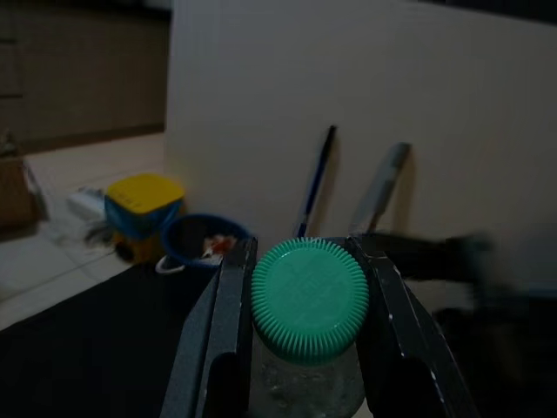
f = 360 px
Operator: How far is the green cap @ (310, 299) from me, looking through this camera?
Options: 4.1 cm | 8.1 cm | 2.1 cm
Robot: 8.1 cm
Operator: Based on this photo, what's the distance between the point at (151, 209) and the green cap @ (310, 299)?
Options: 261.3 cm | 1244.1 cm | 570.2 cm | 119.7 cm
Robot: 119.7 cm
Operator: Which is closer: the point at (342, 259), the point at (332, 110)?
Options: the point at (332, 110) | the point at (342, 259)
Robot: the point at (342, 259)
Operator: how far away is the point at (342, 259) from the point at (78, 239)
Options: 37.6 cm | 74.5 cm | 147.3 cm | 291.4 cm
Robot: 147.3 cm
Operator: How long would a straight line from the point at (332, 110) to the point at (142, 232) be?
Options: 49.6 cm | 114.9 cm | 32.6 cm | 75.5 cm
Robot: 75.5 cm
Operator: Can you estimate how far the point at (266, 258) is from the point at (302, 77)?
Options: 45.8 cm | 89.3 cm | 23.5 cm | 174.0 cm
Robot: 89.3 cm
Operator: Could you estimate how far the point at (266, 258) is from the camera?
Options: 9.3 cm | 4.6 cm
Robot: 9.3 cm
